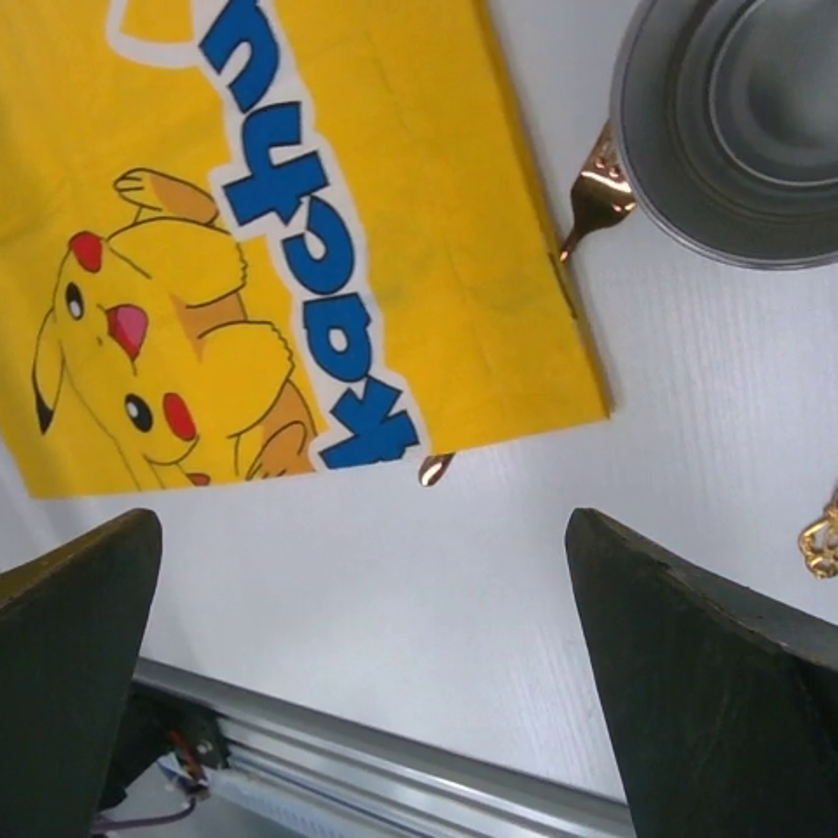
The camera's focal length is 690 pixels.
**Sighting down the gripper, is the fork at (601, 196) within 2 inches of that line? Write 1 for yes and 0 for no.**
0

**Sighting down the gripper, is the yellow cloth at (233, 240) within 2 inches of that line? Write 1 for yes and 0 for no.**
0

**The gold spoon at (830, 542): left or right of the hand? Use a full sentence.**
To grasp the gold spoon at (830, 542), the jaws have to slide right.

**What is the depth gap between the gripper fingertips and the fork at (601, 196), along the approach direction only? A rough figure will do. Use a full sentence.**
To be level with the fork at (601, 196), the gripper must still advance 15 centimetres.

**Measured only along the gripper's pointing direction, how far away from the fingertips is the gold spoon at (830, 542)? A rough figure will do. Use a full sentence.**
Along where the gripper points, the separation between its tips and the gold spoon at (830, 542) is 5 centimetres.

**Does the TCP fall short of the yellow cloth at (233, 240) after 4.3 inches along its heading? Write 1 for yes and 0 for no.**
1

